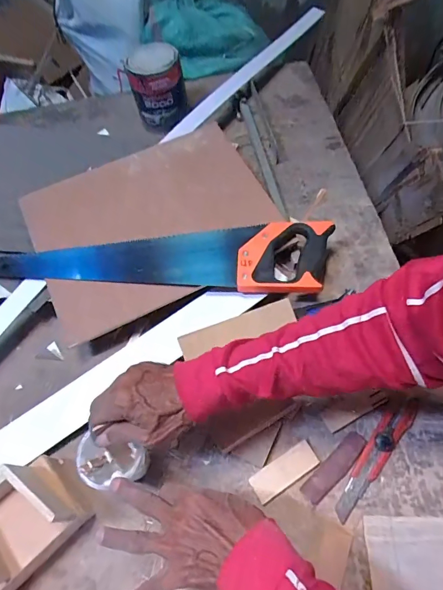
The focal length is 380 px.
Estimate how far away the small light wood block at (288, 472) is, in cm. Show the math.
Opposite edges: (255, 493), (313, 451)
Actual size ≈ 8.9 cm
Apparent size = √((313 - 255)² + (493 - 451)²) = 72 px
Depth = focal length × actual size / apparent size = 380 × 8.9 / 72 = 47.0 cm
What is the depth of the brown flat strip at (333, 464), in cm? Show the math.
Opposite edges: (363, 436), (306, 500)
Actual size ≈ 10.7 cm
Apparent size = √((363 - 306)² + (500 - 436)²) = 86 px
Depth = focal length × actual size / apparent size = 380 × 10.7 / 86 = 47.3 cm
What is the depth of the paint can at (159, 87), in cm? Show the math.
Opposite edges: (147, 43), (169, 131)
Actual size ≈ 18.5 cm
Apparent size = √((169 - 147)² + (131 - 43)²) = 91 px
Depth = focal length × actual size / apparent size = 380 × 18.5 / 91 = 77.3 cm
